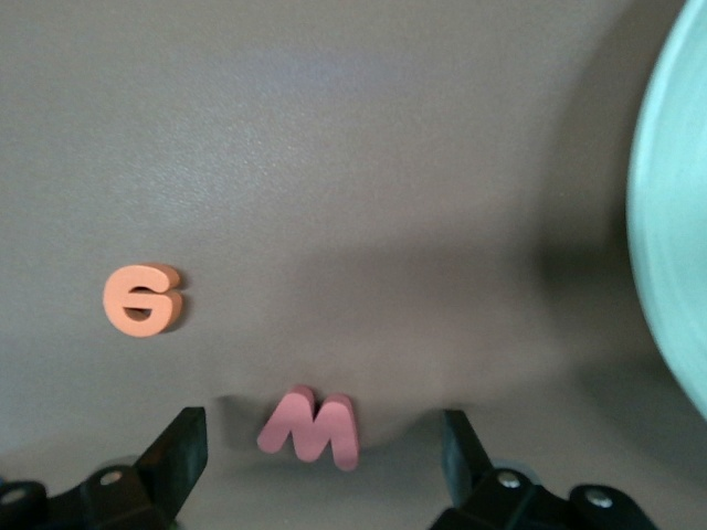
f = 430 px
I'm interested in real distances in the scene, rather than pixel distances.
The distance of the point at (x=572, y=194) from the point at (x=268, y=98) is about 0.10 meters.
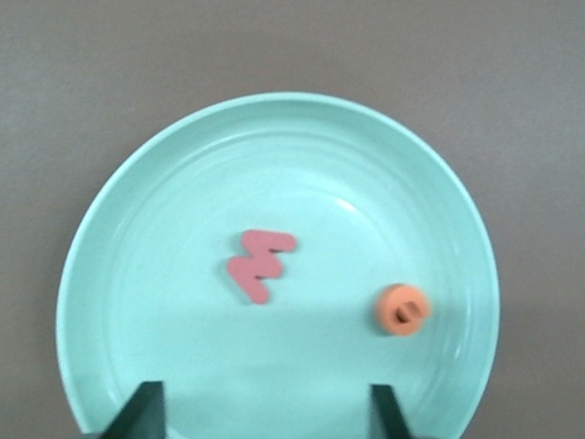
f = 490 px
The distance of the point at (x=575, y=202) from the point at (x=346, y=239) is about 0.14 meters.
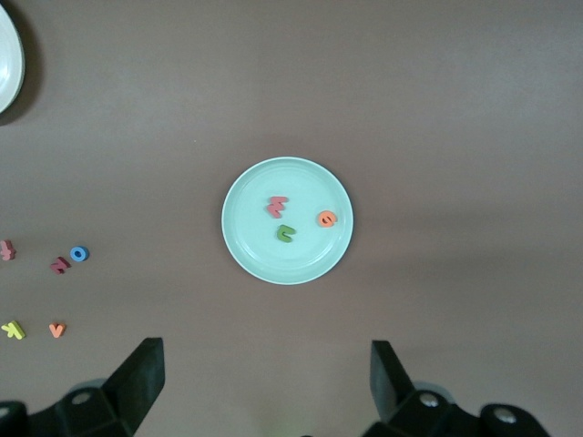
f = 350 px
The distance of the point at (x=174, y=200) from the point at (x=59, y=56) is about 0.27 meters.
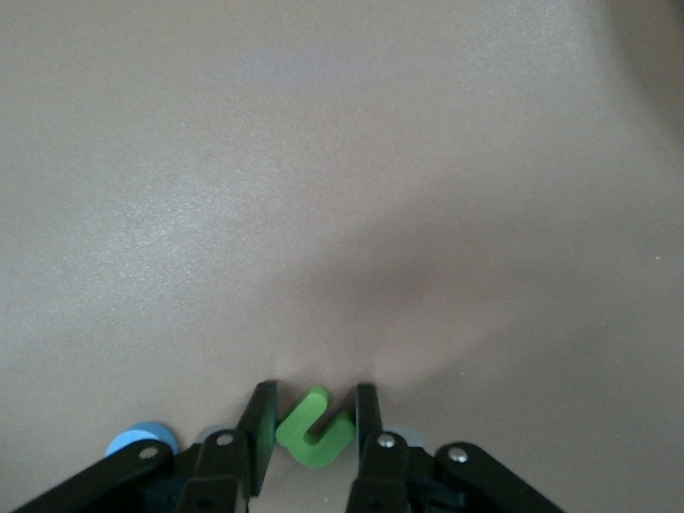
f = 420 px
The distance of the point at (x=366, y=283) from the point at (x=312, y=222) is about 0.03 meters.
